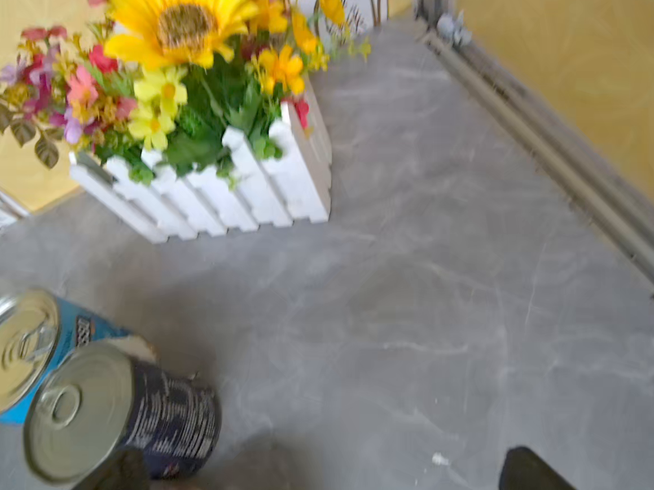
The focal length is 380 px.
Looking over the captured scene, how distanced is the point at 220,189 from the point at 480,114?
0.27 metres

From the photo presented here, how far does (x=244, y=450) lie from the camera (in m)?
0.30

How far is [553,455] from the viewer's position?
25.0 cm

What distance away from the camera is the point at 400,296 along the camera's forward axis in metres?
0.33

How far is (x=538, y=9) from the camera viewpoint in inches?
14.53

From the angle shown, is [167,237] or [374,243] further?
[167,237]

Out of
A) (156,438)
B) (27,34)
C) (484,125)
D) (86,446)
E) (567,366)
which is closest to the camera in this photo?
(86,446)

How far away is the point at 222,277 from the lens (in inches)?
14.85

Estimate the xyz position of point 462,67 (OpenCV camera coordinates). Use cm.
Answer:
(15.2, -18.6, 43.6)

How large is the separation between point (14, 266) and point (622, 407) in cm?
62.3

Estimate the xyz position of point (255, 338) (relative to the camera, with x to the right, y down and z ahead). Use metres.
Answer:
(-0.064, 0.078, 0.338)

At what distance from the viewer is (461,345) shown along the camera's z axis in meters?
0.29

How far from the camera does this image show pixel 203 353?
343 mm

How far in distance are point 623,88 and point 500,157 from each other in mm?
100

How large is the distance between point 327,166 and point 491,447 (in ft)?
0.87

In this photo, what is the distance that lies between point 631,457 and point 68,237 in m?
0.57

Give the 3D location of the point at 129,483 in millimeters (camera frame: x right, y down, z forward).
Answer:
(-48, 53, 89)

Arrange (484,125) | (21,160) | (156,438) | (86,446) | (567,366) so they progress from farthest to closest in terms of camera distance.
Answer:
(21,160), (484,125), (567,366), (156,438), (86,446)

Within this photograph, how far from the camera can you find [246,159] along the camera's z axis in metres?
0.31

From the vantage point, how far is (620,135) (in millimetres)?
341

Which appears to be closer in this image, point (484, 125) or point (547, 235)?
point (547, 235)

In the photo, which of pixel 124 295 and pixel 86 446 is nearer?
pixel 86 446

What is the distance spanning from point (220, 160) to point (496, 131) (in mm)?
266
